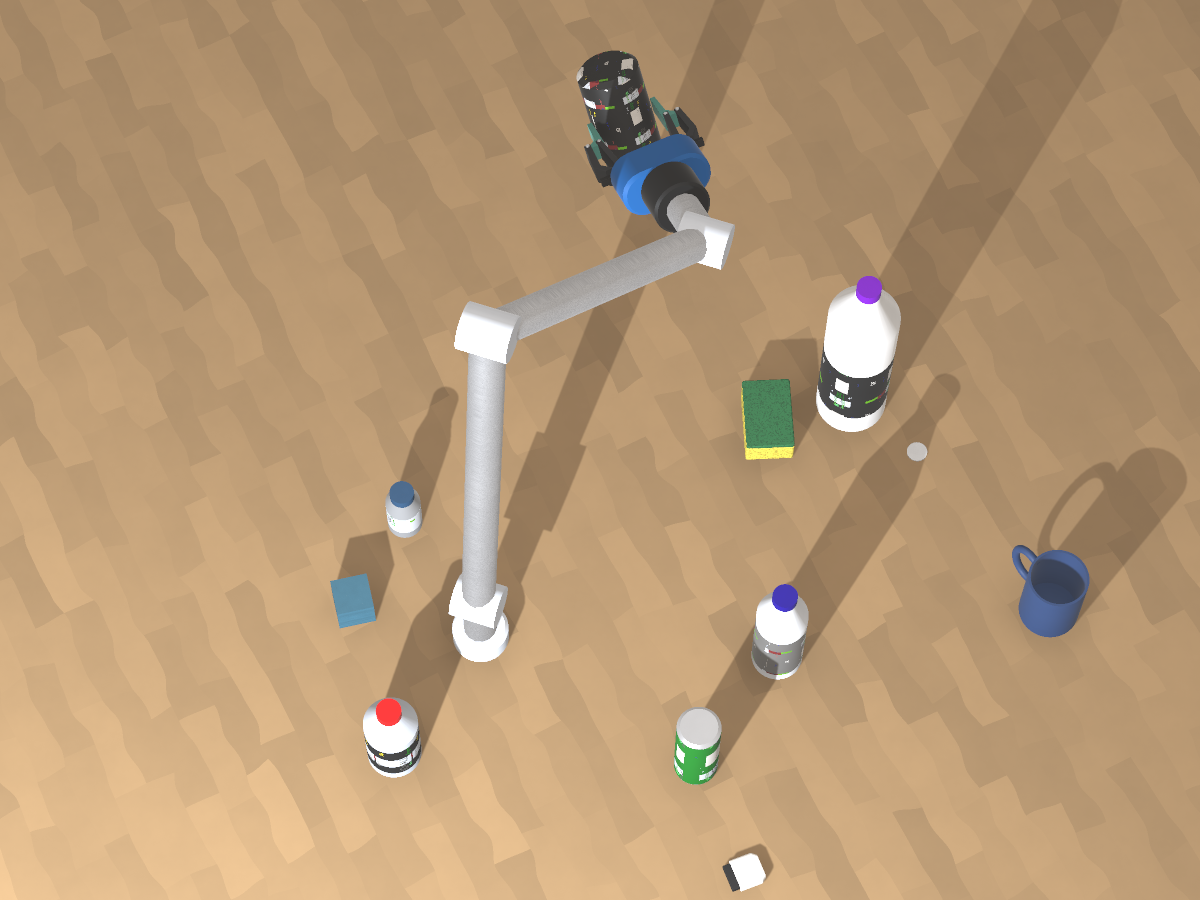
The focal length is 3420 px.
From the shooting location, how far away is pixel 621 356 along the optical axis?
4.35 metres

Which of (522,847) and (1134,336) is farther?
(1134,336)

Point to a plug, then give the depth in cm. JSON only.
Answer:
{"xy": [744, 872], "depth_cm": 404.8}

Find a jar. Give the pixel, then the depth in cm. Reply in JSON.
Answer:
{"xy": [618, 101], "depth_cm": 400.7}

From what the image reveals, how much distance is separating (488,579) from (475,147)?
2.374 feet

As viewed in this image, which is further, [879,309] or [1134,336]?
[1134,336]

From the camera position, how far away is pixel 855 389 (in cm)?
419.4

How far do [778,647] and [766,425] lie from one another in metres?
0.33

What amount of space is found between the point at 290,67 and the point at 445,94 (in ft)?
0.69

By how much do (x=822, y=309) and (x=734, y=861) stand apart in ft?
2.47

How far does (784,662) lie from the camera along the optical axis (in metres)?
4.12

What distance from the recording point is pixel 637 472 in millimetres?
4280

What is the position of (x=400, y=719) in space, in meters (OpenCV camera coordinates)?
(-0.234, 0.316, 4.003)

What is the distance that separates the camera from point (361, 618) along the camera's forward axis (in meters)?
4.18

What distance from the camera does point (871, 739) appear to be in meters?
4.13

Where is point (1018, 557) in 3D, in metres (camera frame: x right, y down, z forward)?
(0.512, 0.132, 4.182)

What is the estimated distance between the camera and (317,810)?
13.427 feet

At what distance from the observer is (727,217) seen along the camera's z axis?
4.43 metres
